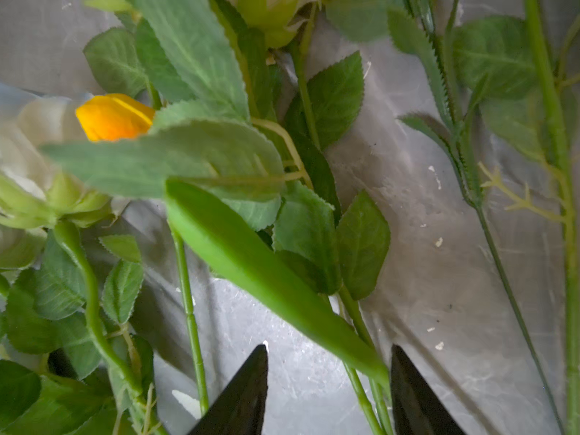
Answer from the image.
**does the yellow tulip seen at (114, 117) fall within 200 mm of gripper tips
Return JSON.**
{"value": true}

